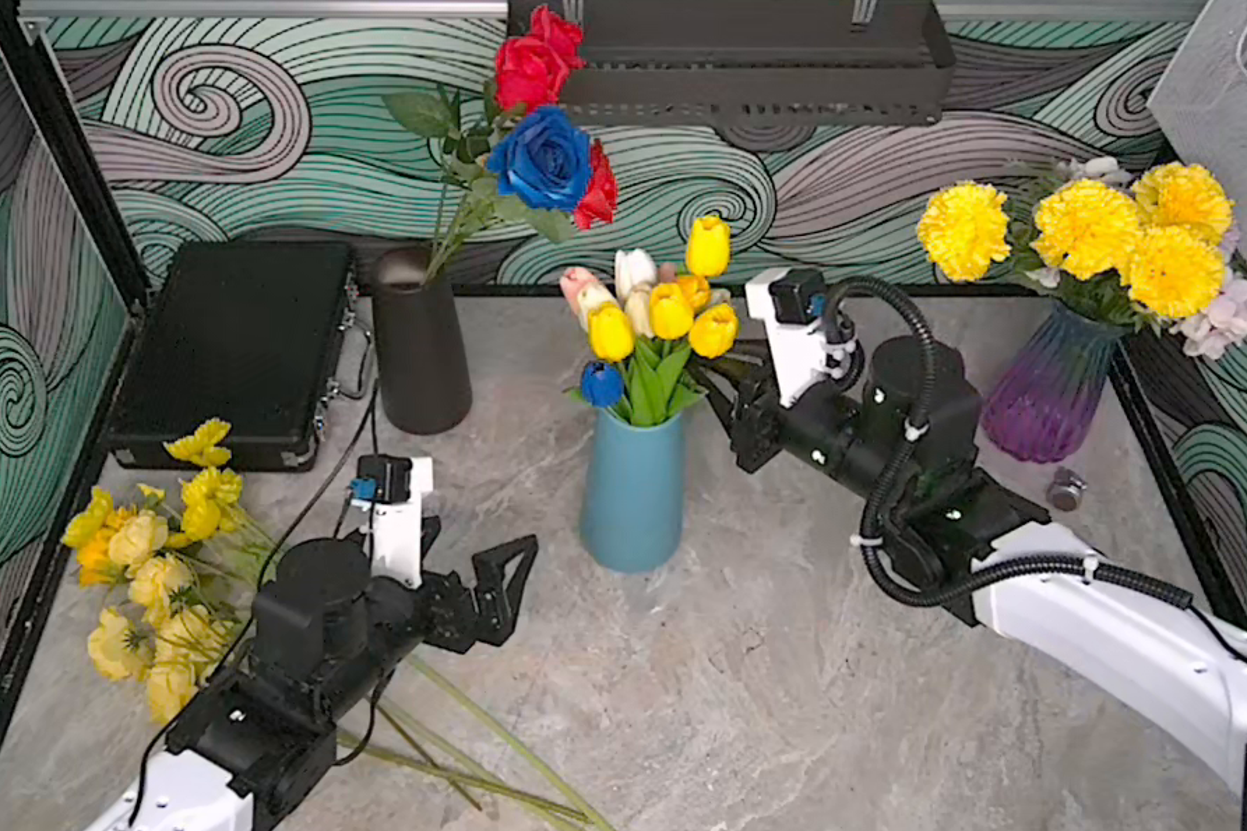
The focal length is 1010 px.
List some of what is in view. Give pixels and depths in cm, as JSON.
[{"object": "black cylindrical vase", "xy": [416, 312], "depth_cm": 98.0}, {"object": "teal ceramic vase", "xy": [634, 469], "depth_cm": 87.3}, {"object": "blue rose", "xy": [545, 161], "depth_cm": 70.4}]
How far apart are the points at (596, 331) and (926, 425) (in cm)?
25.3
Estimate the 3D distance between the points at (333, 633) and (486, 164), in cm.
33.3
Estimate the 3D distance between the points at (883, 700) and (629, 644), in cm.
23.2
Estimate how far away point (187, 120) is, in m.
1.10
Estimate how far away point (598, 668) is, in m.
0.93
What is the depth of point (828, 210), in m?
1.20
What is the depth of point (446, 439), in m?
1.10
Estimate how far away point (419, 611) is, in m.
0.71
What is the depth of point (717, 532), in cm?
102.6
